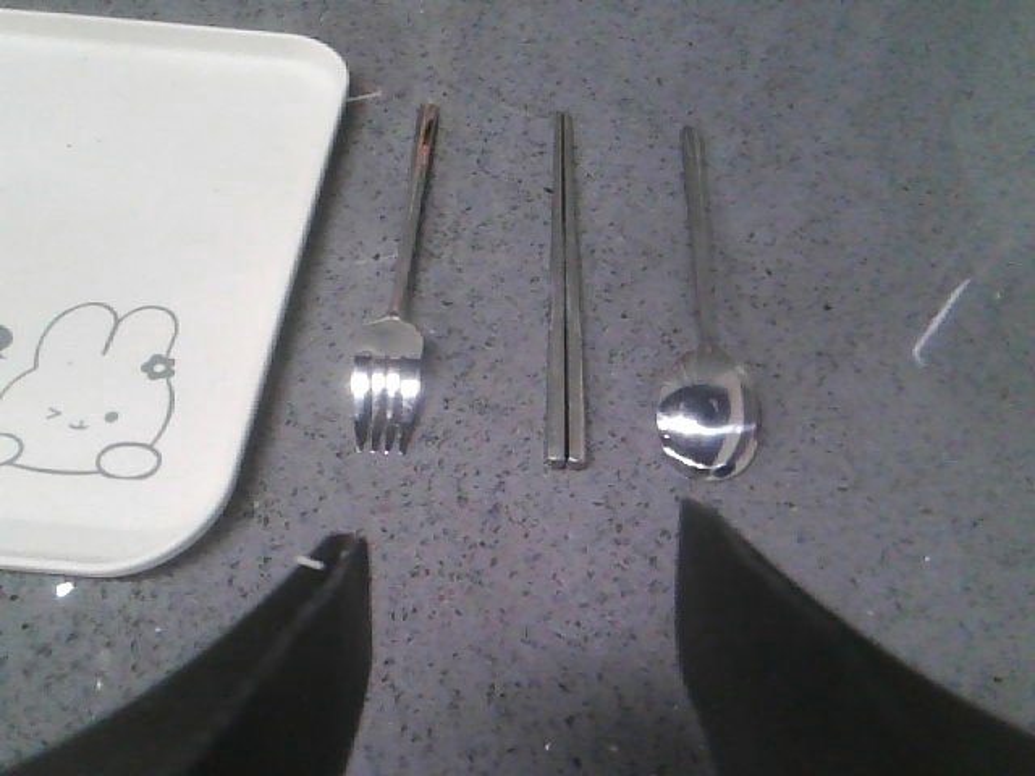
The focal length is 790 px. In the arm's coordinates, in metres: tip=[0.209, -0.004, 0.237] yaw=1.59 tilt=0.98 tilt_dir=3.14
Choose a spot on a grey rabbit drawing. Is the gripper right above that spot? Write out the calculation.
Grey rabbit drawing: at (88, 411)
Where the gripper would land: (520, 758)
Offset right in the picture ≈ -0.148 m
Offset up in the picture ≈ 0.109 m
Picture right, in the arm's axes = (cos(yaw), sin(yaw)) = (cos(1.59), sin(1.59)) = (-0.019, 1.000)
Picture up, in the arm's axes = (-sin(yaw), cos(yaw)) = (-1.000, -0.019)
Move = offset right × picture right + offset up × picture up = -0.148 × (-0.019, 1.000) + 0.109 × (-1.000, -0.019) = (-0.106, -0.150) m
New position = tip + move = (0.209, -0.004) + (-0.106, -0.150) = (0.103, -0.154) m
Length of the move = √((-0.106)² + (-0.150)²) = 0.184 m
Lined up (within 0.02 m)? 0.184 ≥ 0.02, so no
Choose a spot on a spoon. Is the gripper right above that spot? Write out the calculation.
Spoon: at (705, 400)
Where the gripper would land: (520, 758)
Offset right in the picture ≈ 0.070 m
Offset up in the picture ≈ 0.118 m
Picture right, in the arm's axes = (cos(yaw), sin(yaw)) = (cos(1.59), sin(1.59)) = (-0.019, 1.000)
Picture up, in the arm's axes = (-sin(yaw), cos(yaw)) = (-1.000, -0.019)
Move = offset right × picture right + offset up × picture up = 0.070 × (-0.019, 1.000) + 0.118 × (-1.000, -0.019) = (-0.119, 0.068) m
New position = tip + move = (0.209, -0.004) + (-0.119, 0.068) = (0.090, 0.064) m
Length of the move = √((-0.119)² + 0.068²) = 0.137 m
Lined up (within 0.02 m)? 0.137 ≥ 0.02, so no
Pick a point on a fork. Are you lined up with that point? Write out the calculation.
Fork: at (390, 343)
Where the gripper would land: (520, 758)
Offset right in the picture ≈ -0.046 m
Offset up in the picture ≈ 0.139 m
Picture right, in the arm's axes = (cos(yaw), sin(yaw)) = (cos(1.59), sin(1.59)) = (-0.019, 1.000)
Picture up, in the arm's axes = (-sin(yaw), cos(yaw)) = (-1.000, -0.019)
Move = offset right × picture right + offset up × picture up = -0.046 × (-0.019, 1.000) + 0.139 × (-1.000, -0.019) = (-0.138, -0.049) m
New position = tip + move = (0.209, -0.004) + (-0.138, -0.049) = (0.071, -0.053) m
Length of the move = √((-0.138)² + (-0.049)²) = 0.146 m
Lined up (within 0.02 m)? 0.146 ≥ 0.02, so no
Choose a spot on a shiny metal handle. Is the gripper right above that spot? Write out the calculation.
Shiny metal handle: at (696, 181)
Where the gripper would land: (520, 758)
Offset right in the picture ≈ 0.082 m
Offset up in the picture ≈ 0.233 m
Picture right, in the arm's axes = (cos(yaw), sin(yaw)) = (cos(1.59), sin(1.59)) = (-0.019, 1.000)
Picture up, in the arm's axes = (-sin(yaw), cos(yaw)) = (-1.000, -0.019)
Move = offset right × picture right + offset up × picture up = 0.082 × (-0.019, 1.000) + 0.233 × (-1.000, -0.019) = (-0.235, 0.078) m
New position = tip + move = (0.209, -0.004) + (-0.235, 0.078) = (-0.026, 0.074) m
Length of the move = √((-0.235)² + 0.078²) = 0.248 m
Lined up (within 0.02 m)? 0.248 ≥ 0.02, so no
